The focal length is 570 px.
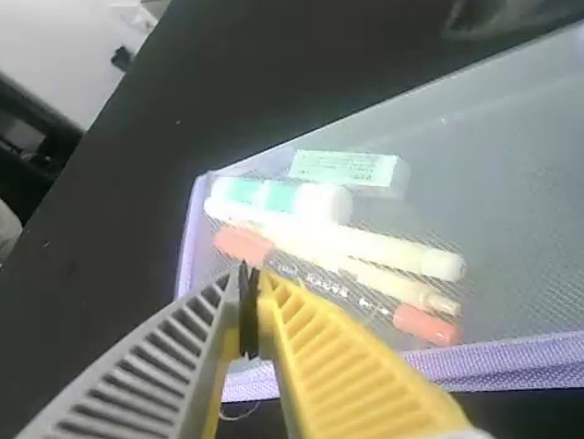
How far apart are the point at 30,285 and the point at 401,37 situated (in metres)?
0.362

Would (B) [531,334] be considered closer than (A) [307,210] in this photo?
Yes

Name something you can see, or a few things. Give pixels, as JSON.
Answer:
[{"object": "red pen", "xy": [335, 292]}]

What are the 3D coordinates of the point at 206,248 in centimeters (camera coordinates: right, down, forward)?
(-5.5, 1.9, 37.0)

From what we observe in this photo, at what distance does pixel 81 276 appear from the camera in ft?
1.462

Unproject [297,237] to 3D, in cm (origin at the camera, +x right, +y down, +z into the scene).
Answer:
(0.3, 1.0, 32.5)

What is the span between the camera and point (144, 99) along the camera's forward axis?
541 mm

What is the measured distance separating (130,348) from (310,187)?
9.52 inches

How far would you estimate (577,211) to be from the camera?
0.232 meters

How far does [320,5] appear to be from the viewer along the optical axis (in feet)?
1.403

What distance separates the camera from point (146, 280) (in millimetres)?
391

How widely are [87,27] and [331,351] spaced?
69.10 inches

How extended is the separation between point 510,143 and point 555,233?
55 mm

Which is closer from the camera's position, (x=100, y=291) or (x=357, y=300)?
(x=357, y=300)

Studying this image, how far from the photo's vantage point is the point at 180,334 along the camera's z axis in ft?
0.354

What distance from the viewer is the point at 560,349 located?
0.665 ft

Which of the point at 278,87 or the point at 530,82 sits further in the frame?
the point at 278,87

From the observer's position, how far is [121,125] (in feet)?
1.775
